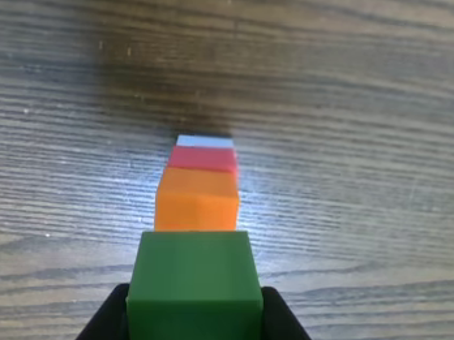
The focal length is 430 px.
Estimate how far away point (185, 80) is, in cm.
19.5
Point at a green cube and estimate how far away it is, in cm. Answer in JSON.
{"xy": [196, 302], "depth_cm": 8.0}
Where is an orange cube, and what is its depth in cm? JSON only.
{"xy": [198, 202], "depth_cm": 13.2}
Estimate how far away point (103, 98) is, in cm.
19.9
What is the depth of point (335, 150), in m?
0.204
